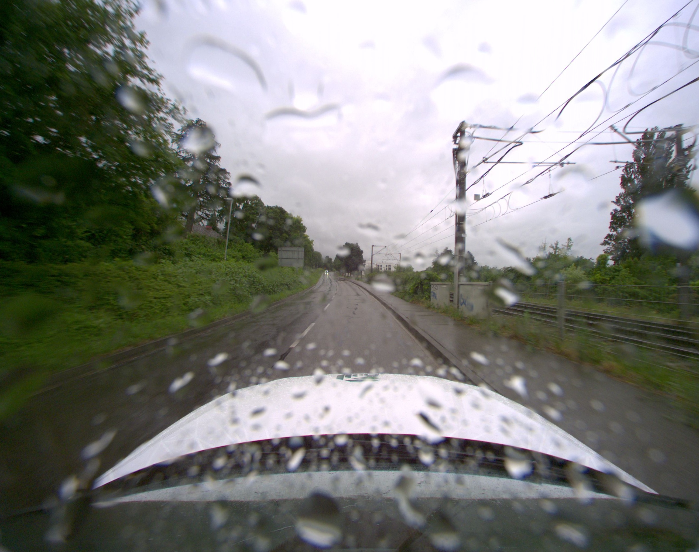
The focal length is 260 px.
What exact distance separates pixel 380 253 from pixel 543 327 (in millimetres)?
44368

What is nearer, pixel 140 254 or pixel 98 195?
pixel 98 195

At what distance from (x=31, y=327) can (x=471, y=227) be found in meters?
10.9

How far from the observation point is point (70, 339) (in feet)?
16.7

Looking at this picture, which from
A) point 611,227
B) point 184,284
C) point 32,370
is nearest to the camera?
point 32,370

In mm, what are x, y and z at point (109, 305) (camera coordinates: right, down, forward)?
(-6358, 786, 6792)

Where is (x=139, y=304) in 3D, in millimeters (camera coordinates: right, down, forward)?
(-5918, 829, 7208)

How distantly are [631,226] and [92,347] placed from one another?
247ft

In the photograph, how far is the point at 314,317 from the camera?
969cm

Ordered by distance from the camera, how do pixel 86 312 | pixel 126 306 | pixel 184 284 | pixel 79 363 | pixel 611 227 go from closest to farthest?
pixel 79 363
pixel 86 312
pixel 126 306
pixel 184 284
pixel 611 227

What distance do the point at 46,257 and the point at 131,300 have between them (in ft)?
19.8

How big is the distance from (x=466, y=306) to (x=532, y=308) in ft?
7.76

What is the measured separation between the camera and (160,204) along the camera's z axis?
23.4 feet

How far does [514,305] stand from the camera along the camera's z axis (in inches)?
248

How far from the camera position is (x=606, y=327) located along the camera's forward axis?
4025mm

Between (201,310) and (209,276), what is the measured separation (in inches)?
152

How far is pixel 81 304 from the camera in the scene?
6244mm

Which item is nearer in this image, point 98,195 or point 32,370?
point 32,370

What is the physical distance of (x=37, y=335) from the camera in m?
4.71

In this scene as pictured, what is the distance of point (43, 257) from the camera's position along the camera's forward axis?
979cm

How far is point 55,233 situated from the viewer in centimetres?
659

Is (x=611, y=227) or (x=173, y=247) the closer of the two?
(x=173, y=247)

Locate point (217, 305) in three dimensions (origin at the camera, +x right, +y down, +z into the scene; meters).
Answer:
(-5.22, 1.18, 9.96)
